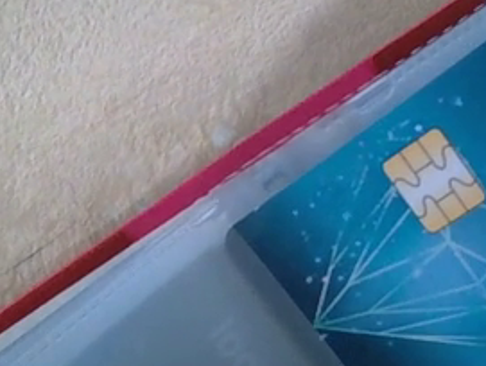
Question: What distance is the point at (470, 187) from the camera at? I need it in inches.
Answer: 3.4 inches

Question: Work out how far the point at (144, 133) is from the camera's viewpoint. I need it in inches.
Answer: 4.1 inches

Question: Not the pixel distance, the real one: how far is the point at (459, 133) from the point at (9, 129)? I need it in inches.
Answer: 2.4 inches

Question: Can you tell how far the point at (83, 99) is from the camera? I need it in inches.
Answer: 4.1 inches

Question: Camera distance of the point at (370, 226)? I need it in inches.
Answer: 3.5 inches

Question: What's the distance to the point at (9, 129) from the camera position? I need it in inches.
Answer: 4.0 inches

